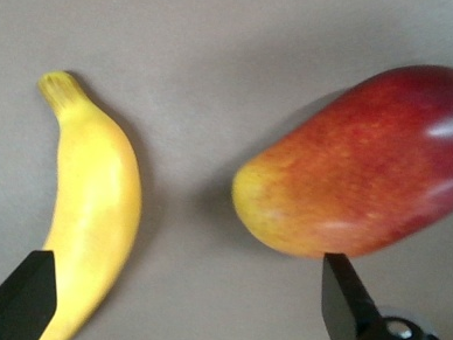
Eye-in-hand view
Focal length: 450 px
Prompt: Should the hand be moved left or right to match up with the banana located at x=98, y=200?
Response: left

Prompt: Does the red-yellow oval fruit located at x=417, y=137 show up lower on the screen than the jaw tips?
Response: no

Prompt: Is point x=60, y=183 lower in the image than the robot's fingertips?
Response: no

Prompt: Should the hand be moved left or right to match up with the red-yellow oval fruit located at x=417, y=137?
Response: right

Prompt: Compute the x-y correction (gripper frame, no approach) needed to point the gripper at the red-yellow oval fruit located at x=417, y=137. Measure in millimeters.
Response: right 85 / up 50

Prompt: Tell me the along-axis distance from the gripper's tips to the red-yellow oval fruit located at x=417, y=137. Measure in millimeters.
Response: 10

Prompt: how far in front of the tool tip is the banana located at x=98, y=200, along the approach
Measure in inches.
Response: 1.6

